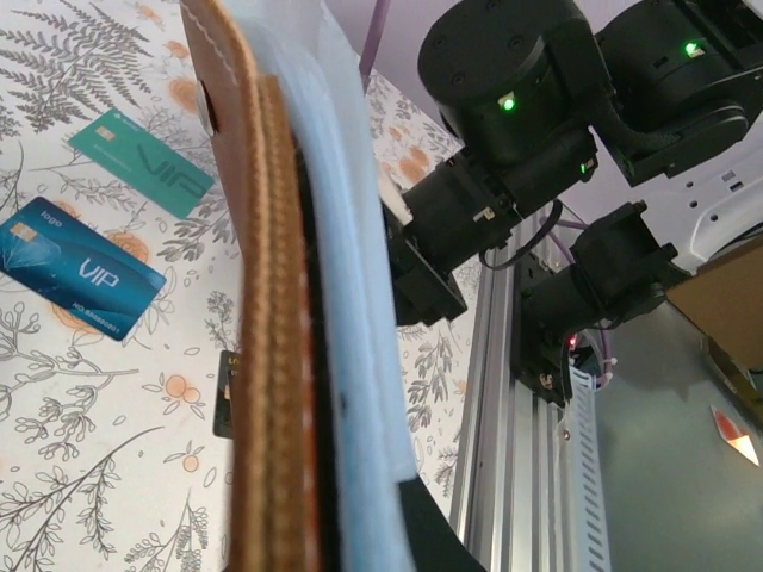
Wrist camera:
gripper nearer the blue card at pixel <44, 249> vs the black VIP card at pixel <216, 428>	the black VIP card
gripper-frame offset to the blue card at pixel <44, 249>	left: 16.8 cm, down: 2.9 cm, forward: 18.6 cm
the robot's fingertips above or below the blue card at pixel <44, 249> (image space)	below
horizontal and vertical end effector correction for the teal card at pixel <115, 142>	left: 16.2 cm, up: 1.2 cm
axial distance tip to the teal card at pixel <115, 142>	28.0 cm
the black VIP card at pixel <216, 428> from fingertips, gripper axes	left: 7.5 cm, down: 11.9 cm, forward: 15.0 cm
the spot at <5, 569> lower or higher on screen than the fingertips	lower
